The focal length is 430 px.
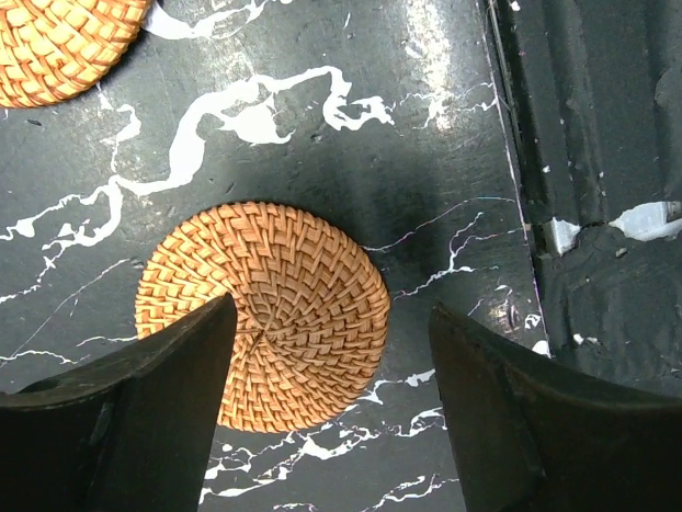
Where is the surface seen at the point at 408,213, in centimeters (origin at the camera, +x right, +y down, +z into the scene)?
(2.4, -1.5, 15.5)

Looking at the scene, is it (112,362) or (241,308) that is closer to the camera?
(112,362)

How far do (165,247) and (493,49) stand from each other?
131 millimetres

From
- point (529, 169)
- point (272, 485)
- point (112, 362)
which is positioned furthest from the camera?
point (272, 485)

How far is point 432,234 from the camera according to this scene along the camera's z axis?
0.158 metres

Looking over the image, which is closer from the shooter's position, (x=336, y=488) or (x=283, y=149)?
(x=283, y=149)

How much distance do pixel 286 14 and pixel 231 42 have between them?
0.77 inches

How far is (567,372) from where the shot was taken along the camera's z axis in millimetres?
87

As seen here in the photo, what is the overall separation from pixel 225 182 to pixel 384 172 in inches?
2.21

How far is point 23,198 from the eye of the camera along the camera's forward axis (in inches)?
6.08

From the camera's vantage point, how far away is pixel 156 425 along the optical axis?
8.9 cm

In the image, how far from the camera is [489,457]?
0.303 ft

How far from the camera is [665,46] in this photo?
0.449 ft

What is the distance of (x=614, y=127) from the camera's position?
14.6cm

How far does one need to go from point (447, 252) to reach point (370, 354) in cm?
5.0

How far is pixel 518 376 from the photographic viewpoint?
8.2 centimetres

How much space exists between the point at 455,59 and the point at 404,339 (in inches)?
4.05

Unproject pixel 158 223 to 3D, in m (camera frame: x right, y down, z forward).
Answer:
(-0.067, -0.012, 0.157)

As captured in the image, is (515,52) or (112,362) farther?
(515,52)

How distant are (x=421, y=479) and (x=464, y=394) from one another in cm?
11.0

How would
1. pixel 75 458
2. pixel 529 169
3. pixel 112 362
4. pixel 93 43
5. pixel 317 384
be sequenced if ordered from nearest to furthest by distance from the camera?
pixel 75 458, pixel 112 362, pixel 93 43, pixel 529 169, pixel 317 384

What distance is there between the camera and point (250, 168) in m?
0.150

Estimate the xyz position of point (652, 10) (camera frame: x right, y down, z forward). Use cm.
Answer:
(9.7, -7.6, 13.3)
